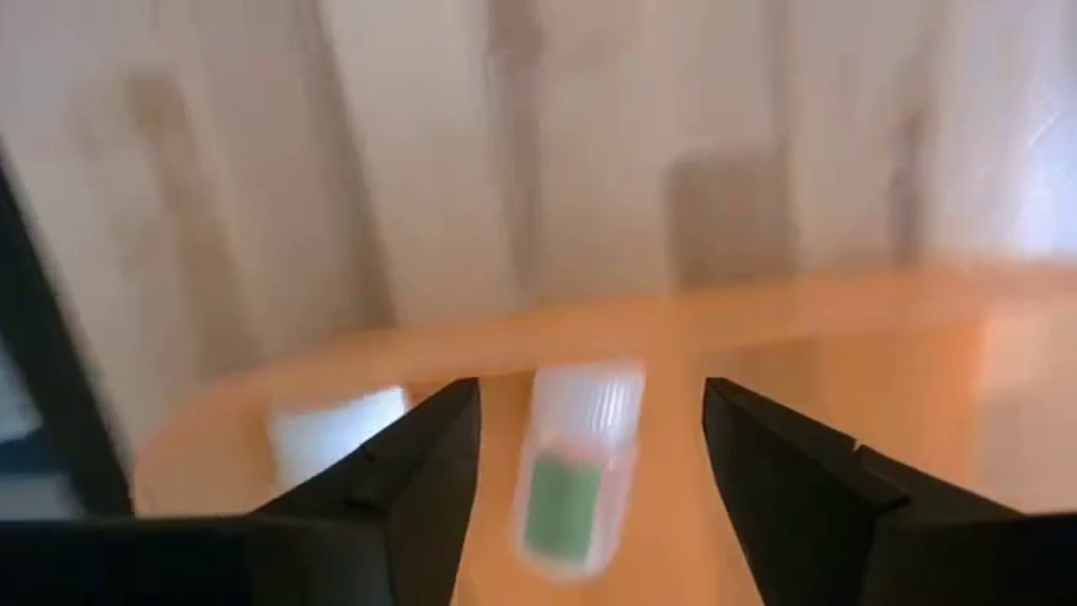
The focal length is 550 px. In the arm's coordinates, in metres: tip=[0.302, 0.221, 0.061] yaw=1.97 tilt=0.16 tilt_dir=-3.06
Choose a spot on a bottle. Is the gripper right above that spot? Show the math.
Bottle: pixel (596, 418)
Spot straight below the gripper: (572, 320)
Offset right in the image: about 0.005 m
Offset up in the image: about -0.024 m
Image right, in the arm's axes = (cos(yaw), sin(yaw)) = (cos(1.97), sin(1.97)) = (-0.389, 0.921)
Image up, in the arm's axes = (-sin(yaw), cos(yaw)) = (-0.921, -0.389)
Move = offset right * image right + offset up * image up = 0.005 * (-0.389, 0.921) + (-0.024) * (-0.921, -0.389) = (0.020, 0.014) m
Goal = tip + move = (0.302, 0.221) + (0.020, 0.014) = (0.322, 0.235) m
Length of the move = sqrt(0.020^2 + 0.014^2) = 0.024 m
Lined up (within 0.02 m)? 0.024 >= 0.02, so no
